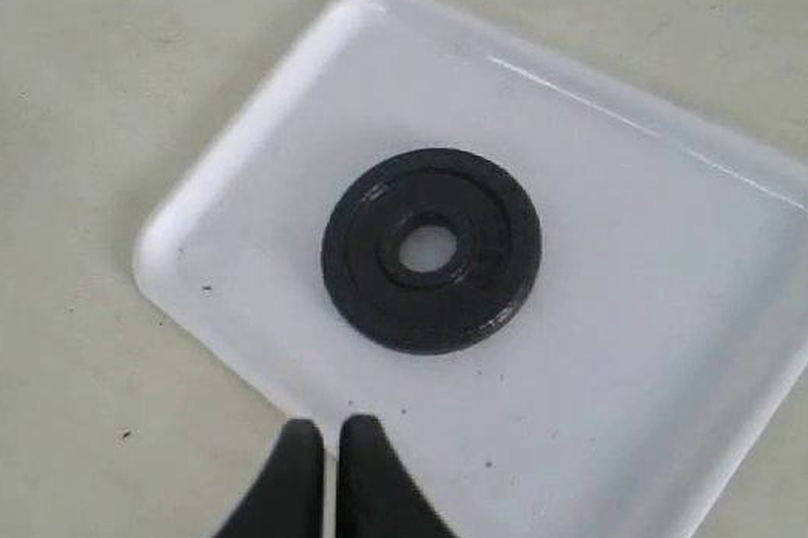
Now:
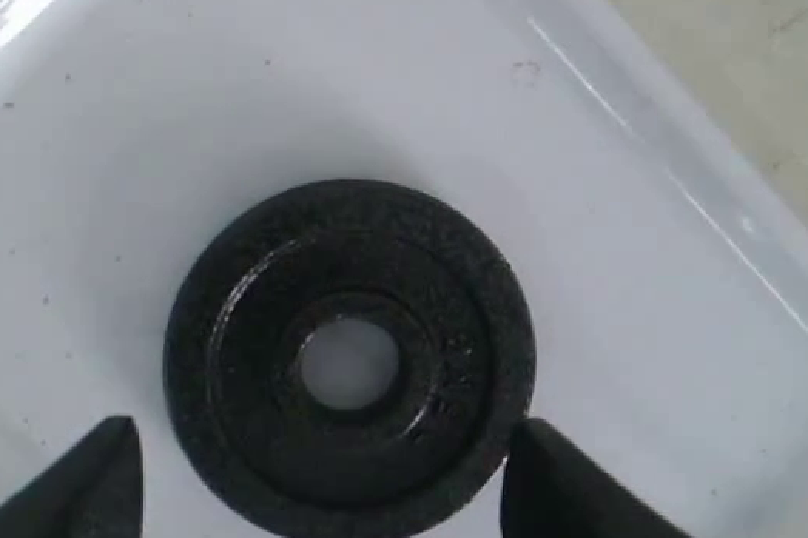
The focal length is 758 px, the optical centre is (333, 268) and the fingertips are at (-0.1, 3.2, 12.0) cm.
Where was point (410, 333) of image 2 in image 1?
[457, 220]
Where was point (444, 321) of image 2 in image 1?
[478, 212]
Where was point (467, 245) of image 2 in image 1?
[483, 168]
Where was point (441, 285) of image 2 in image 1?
[472, 193]
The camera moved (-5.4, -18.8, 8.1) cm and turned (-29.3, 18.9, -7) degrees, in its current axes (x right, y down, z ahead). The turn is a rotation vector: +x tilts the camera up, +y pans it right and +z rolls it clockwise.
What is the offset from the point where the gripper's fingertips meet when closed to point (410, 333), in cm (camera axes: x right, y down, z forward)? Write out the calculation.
Same point in image 1: (457, 220)
Lens distortion: small
Without the rotation = (457, 220) rotated by (29.3, -18.9, 7) degrees = (232, -223)
Shift in y = -223 - 333 = -556 px
Pixels from centre = -223 - 268 = -491 px
Depth = (focal length × move down - pixels from centre × move ahead) / shift = (758 × (-18.8) - (-491) × 8.1) / (-556) = (-14250.4 - (-3977.1)) / (-556) = -10273.3 / (-556) = 18.5 cm
Right of the camera = (x - centre x) × depth / focal length = (410 - 333) × 18.5 / 758 = 1.9 cm
Down from the camera = (y - centre y) × depth / focal length = (333 - 268) × 18.5 / 758 = 1.6 cm
From the fingertips = (right, down, depth) - fingertips = (1.9, 1.6, 18.5) - (-0.1, 3.2, 12.0) = (2.0, -1.6, 6.5) cm
Between the fingers? no
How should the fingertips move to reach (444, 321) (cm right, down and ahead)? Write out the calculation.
Same point in image 1: (478, 212)
Lens distortion: small
Without the rotation = (478, 212) rotated by (29.3, -18.9, 7) degrees = (258, -227)
Shift in y = -227 - 321 = -548 px
Pixels from centre = -227 - 268 = -495 px
Depth = (focal length × move down - pixels from centre × move ahead) / shift = (758 × (-18.8) - (-495) × 8.1) / (-548) = (-14250.4 - (-4009.5)) / (-548) = -10240.9 / (-548) = 18.7 cm
Right of the camera = (x - centre x) × depth / focal length = (444 - 333) × 18.7 / 758 = 2.7 cm
Down from the camera = (y - centre y) × depth / focal length = (321 - 268) × 18.7 / 758 = 1.3 cm
From the fingertips = (right, down, depth) - fingertips = (2.7, 1.3, 18.7) - (-0.1, 3.2, 12.0) = (2.8, -1.9, 6.7) cm
Between the fingers? no
